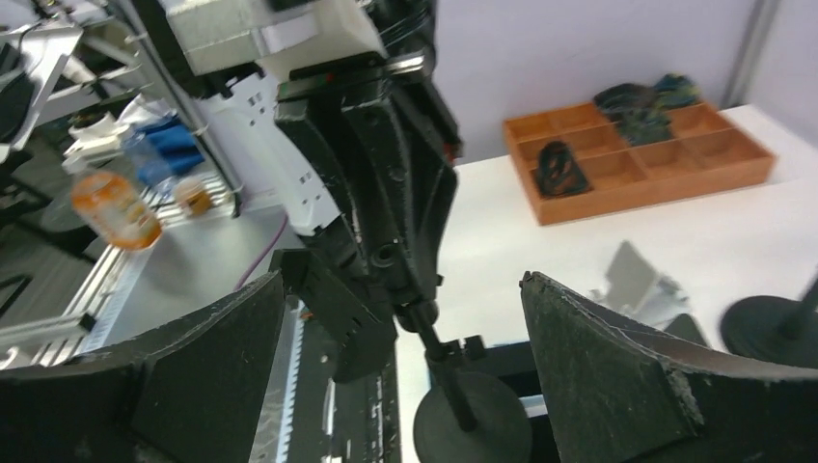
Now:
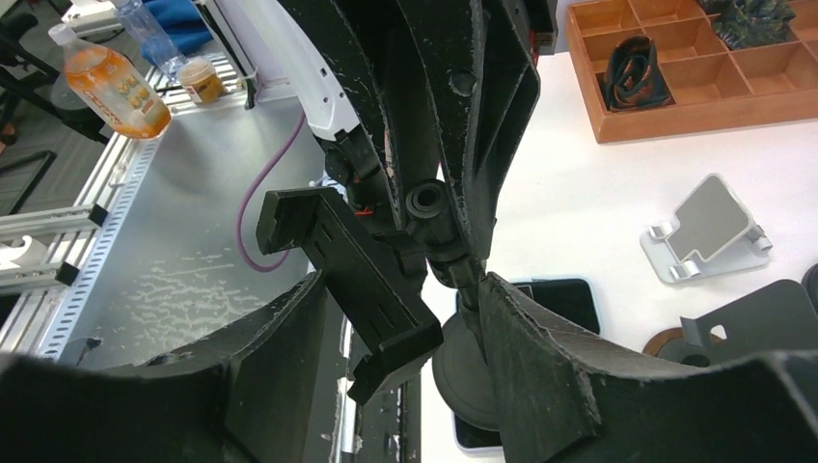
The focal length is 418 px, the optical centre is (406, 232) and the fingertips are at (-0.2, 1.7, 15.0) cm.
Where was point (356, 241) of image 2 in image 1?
[336, 277]
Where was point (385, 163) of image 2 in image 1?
[354, 233]
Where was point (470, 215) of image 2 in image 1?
[416, 263]
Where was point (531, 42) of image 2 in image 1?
[447, 150]
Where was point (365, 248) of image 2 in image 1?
[342, 280]
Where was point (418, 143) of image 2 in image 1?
[372, 216]
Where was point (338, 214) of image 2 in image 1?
[323, 262]
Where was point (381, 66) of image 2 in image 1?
[348, 168]
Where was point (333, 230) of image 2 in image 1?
[320, 274]
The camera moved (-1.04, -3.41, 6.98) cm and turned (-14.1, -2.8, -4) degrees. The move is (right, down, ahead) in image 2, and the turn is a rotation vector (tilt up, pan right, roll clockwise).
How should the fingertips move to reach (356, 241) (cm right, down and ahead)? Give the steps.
In image 1: (336, 277)
Lens distortion: small
Without the rotation = (336, 277) rotated by (14.1, 2.8, 4) degrees = (357, 169)
Parallax in y = 169 − 241 = -72 px
Pixels from centre = 169 − 232 = -63 px
Depth = (focal length × move down − pixels from centre × move ahead) / parallax = (418 × (-3.41) − (-63) × 6.98) / (-72) = (-1425.38 − (-439.74)) / (-72) = -985.64 / (-72) = 13.7 cm
Right of the camera = (x − centre x) × depth / focal length = (356 − 406) × 13.7 / 418 = -1.6 cm
Down from the camera = (y − centre y) × depth / focal length = (241 − 232) × 13.7 / 418 = 0.3 cm
Offset = (right, down, depth) − fingertips = (-1.6, 0.3, 13.7) − (-0.2, 1.7, 15.0) = (-1.4, -1.4, -1.3) cm
Between the fingers? maybe
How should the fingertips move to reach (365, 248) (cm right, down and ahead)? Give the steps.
In image 1: (342, 280)
Lens distortion: small
Without the rotation = (342, 280) rotated by (14.1, 2.8, 4) degrees = (363, 173)
Parallax in y = 173 − 248 = -75 px
Pixels from centre = 173 − 232 = -59 px
Depth = (focal length × move down − pixels from centre × move ahead) / parallax = (418 × (-3.41) − (-59) × 6.98) / (-75) = (-1425.38 − (-411.82)) / (-75) = -1013.56 / (-75) = 13.5 cm
Right of the camera = (x − centre x) × depth / focal length = (365 − 406) × 13.5 / 418 = -1.3 cm
Down from the camera = (y − centre y) × depth / focal length = (248 − 232) × 13.5 / 418 = 0.5 cm
Offset = (right, down, depth) − fingertips = (-1.3, 0.5, 13.5) − (-0.2, 1.7, 15.0) = (-1.1, -1.2, -1.5) cm
Between the fingers? maybe
